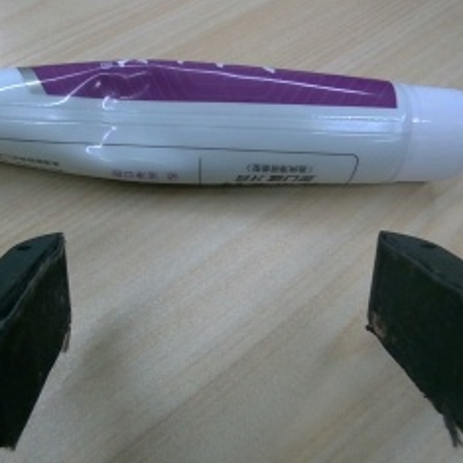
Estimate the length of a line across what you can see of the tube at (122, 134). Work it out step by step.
Actual span ≈ 3.5 cm
Opposite edges: (121, 180), (126, 62)
Span in the image = sqrt((126 - 121)^2 + (180 - 62)^2) = 118 px
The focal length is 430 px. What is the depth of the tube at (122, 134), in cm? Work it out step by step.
Distance from the camera = focal length * actual span / span in the image = 430 * 3.5 / 118 = 12.8 cm
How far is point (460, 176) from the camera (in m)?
0.14
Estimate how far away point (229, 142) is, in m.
0.12
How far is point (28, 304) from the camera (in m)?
0.07
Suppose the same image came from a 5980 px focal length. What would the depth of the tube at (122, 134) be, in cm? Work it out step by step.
Distance from the camera = focal length * actual span / span in the image = 5980 * 3.5 / 118 = 177.4 cm
